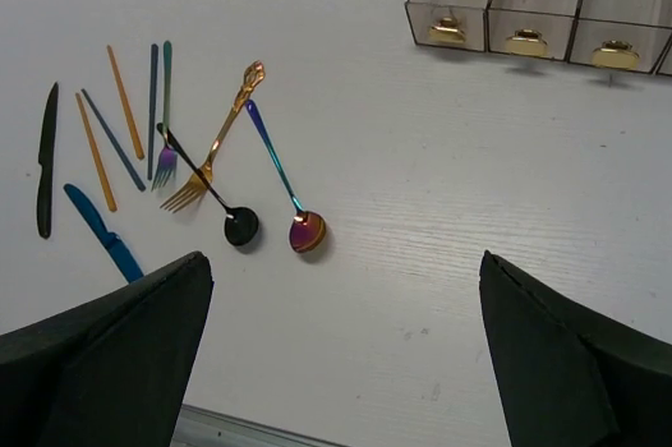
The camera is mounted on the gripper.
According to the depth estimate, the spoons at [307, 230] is 47.6 cm from the camera.
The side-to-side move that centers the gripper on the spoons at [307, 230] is 5.1 cm left.
